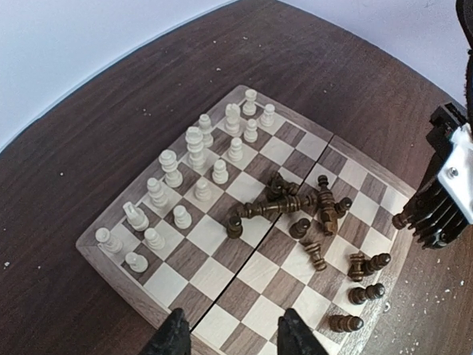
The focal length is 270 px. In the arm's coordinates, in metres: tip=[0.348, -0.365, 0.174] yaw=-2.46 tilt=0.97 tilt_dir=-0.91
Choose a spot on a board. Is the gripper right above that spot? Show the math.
Board: pixel (234, 285)
Where the gripper would land: (228, 325)
Offset right in the image ~ 0.004 m
Offset up in the image ~ 0.037 m
Image right, in the arm's axes = (cos(yaw), sin(yaw)) = (cos(-2.46), sin(-2.46)) = (-0.777, -0.630)
Image up, in the arm's axes = (-sin(yaw), cos(yaw)) = (0.630, -0.777)
Move = offset right * image right + offset up * image up = 0.004 * (-0.777, -0.630) + 0.037 * (0.630, -0.777) = (0.020, -0.031) m
Goal = tip + move = (0.348, -0.365) + (0.020, -0.031) = (0.368, -0.396) m
Distance to move = sqrt(0.020**2 + (-0.031)**2) = 0.037 m
Lined up (within 0.02 m)? 0.037 >= 0.02, so no
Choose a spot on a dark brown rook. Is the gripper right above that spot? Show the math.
Dark brown rook: pixel (299, 229)
Where the gripper would land: (228, 325)
Offset right in the image ~ 0.061 m
Offset up in the image ~ 0.082 m
Image right, in the arm's axes = (cos(yaw), sin(yaw)) = (cos(-2.46), sin(-2.46)) = (-0.777, -0.630)
Image up, in the arm's axes = (-sin(yaw), cos(yaw)) = (0.630, -0.777)
Move = offset right * image right + offset up * image up = 0.061 * (-0.777, -0.630) + 0.082 * (0.630, -0.777) = (0.004, -0.102) m
Goal = tip + move = (0.348, -0.365) + (0.004, -0.102) = (0.352, -0.467) m
Distance to move = sqrt(0.004**2 + (-0.102)**2) = 0.102 m
Lined up (within 0.02 m)? 0.102 >= 0.02, so no
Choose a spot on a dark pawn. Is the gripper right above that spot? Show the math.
Dark pawn: pixel (360, 295)
Where the gripper would land: (228, 325)
Offset right in the image ~ 0.116 m
Offset up in the image ~ 0.019 m
Image right, in the arm's axes = (cos(yaw), sin(yaw)) = (cos(-2.46), sin(-2.46)) = (-0.777, -0.630)
Image up, in the arm's axes = (-sin(yaw), cos(yaw)) = (0.630, -0.777)
Move = offset right * image right + offset up * image up = 0.116 * (-0.777, -0.630) + 0.019 * (0.630, -0.777) = (-0.078, -0.088) m
Goal = tip + move = (0.348, -0.365) + (-0.078, -0.088) = (0.270, -0.453) m
Distance to move = sqrt((-0.078)**2 + (-0.088)**2) = 0.118 m
Lined up (within 0.02 m)? 0.118 >= 0.02, so no
